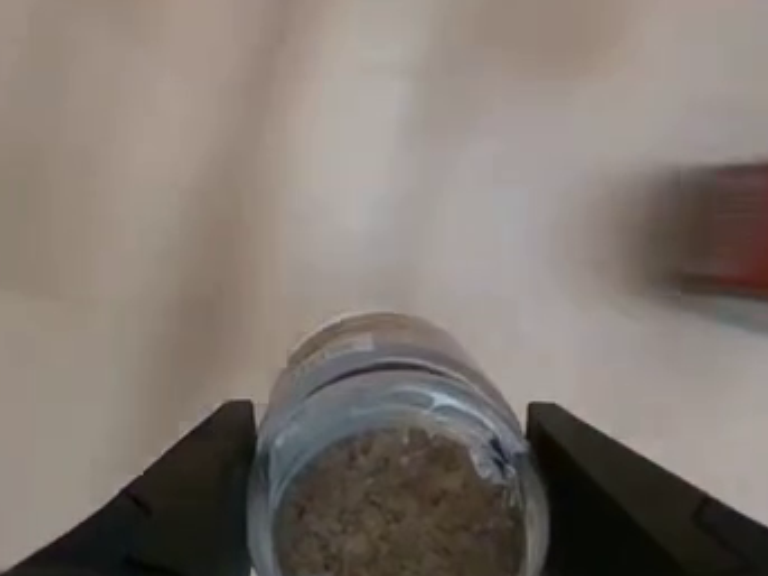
how much distance between gripper fingers and the small jar
Answer in m. Return JSON. Answer: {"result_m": 0.024}
